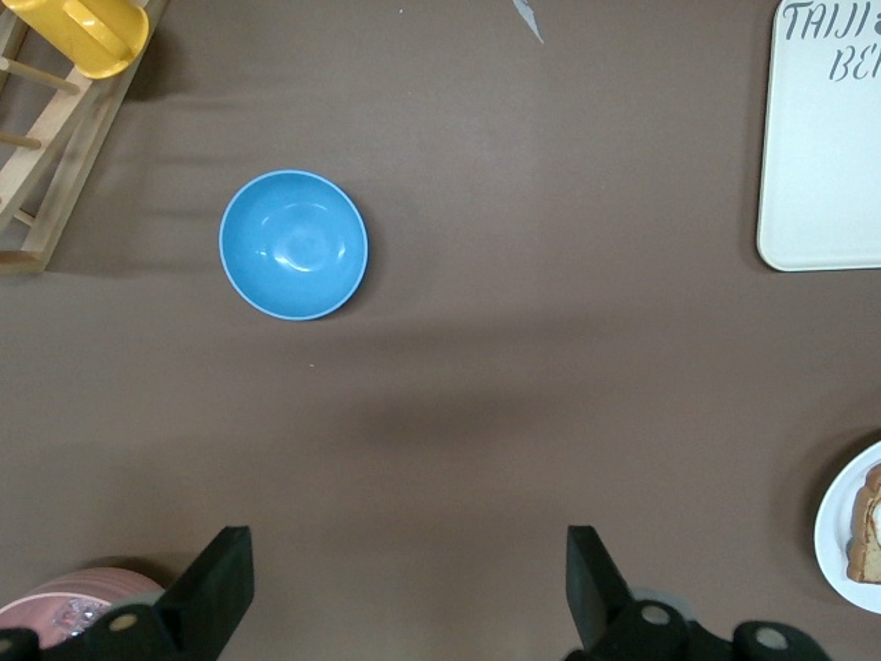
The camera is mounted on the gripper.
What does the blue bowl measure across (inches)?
I'd put it at 5.2 inches.
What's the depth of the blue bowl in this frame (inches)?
The blue bowl sits about 20.2 inches away.
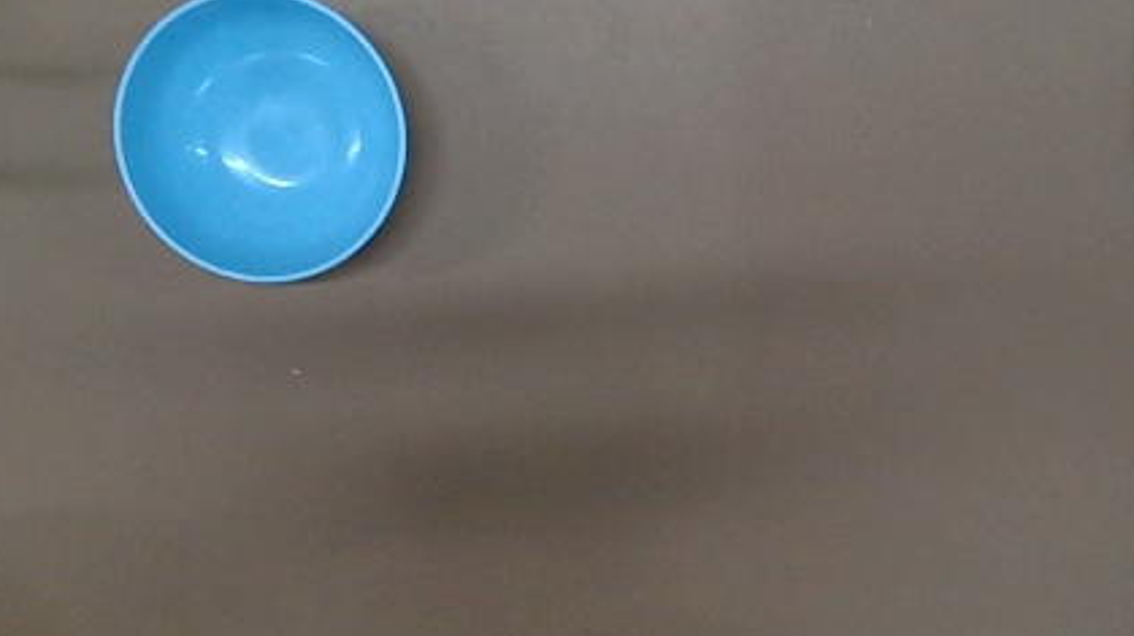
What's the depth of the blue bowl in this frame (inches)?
The blue bowl sits about 20.4 inches away.
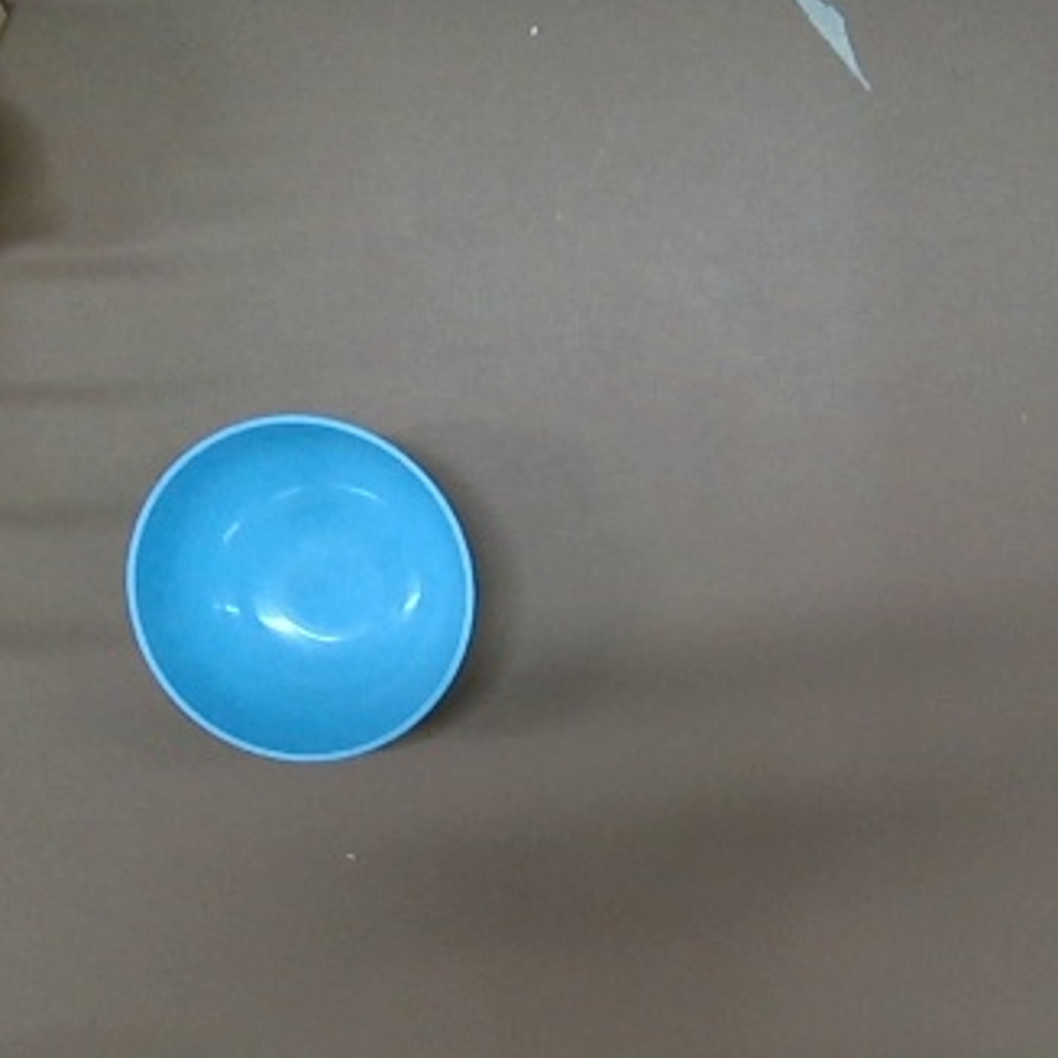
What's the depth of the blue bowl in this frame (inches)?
The blue bowl sits about 20.5 inches away.
